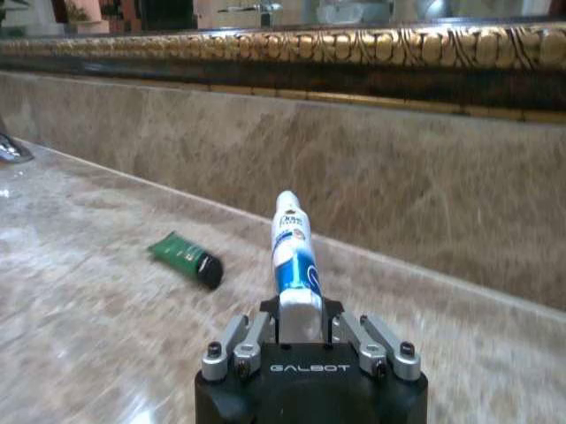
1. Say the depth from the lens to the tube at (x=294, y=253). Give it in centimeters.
23.2
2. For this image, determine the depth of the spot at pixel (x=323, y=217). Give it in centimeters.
33.7
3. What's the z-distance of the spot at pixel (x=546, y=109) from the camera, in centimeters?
21.6
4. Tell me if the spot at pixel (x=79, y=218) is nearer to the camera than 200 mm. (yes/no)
no
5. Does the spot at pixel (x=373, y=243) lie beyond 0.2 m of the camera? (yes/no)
yes
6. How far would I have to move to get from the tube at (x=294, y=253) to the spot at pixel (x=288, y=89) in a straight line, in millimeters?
162
